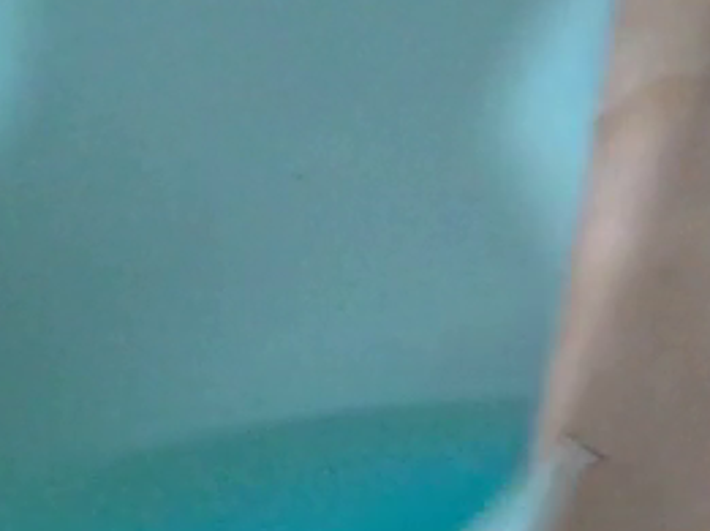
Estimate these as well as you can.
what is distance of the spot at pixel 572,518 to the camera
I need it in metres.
0.151 m.
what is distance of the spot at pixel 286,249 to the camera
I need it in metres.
0.105 m.
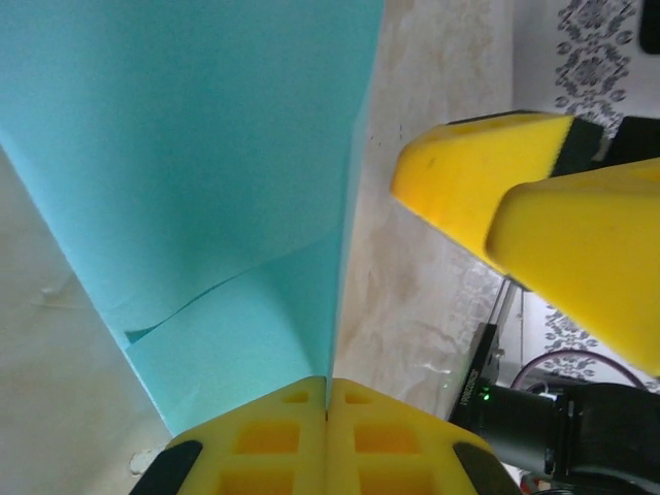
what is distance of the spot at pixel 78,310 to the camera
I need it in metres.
0.079 m.
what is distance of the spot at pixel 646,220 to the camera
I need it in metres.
0.066 m.
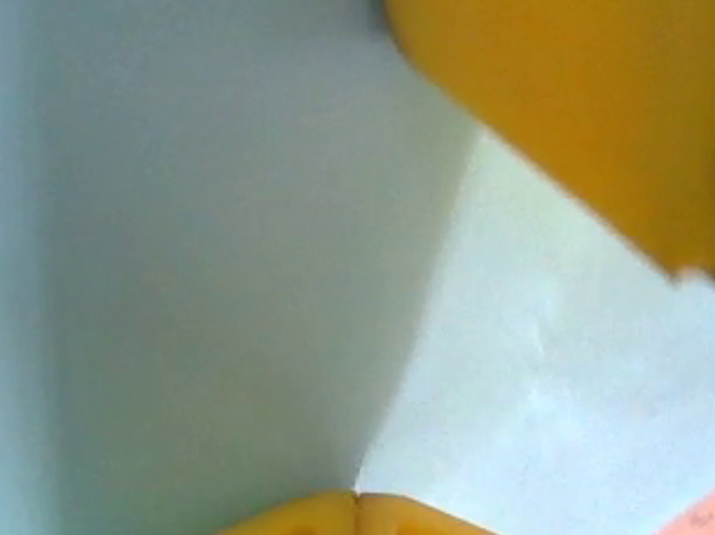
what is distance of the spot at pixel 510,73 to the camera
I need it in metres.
0.069 m.
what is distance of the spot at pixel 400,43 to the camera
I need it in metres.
0.082 m.
